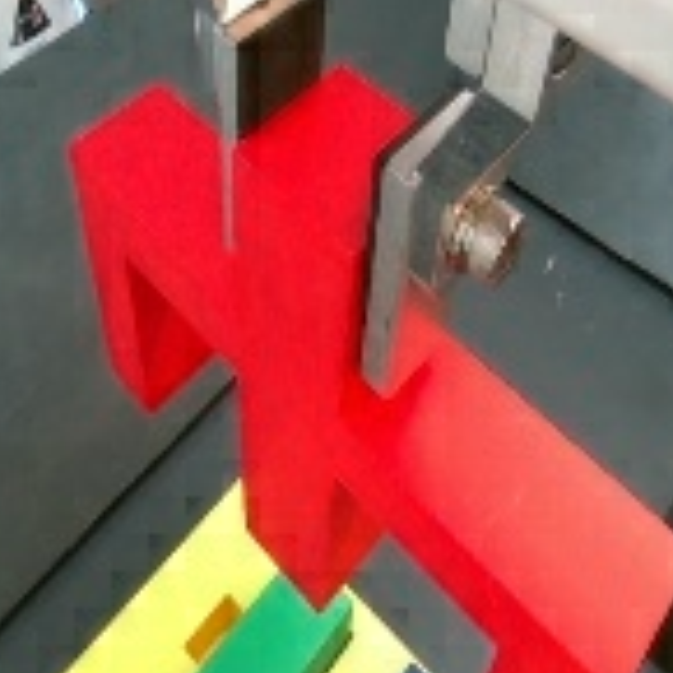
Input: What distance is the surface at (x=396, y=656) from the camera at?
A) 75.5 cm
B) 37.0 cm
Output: B
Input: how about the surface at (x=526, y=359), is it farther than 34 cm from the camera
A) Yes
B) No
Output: A
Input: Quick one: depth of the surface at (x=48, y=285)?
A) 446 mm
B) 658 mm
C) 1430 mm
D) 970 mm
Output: A
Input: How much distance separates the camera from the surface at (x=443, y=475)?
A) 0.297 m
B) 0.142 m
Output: B
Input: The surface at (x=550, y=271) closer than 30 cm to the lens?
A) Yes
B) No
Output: B
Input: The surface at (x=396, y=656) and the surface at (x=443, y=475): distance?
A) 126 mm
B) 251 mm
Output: B
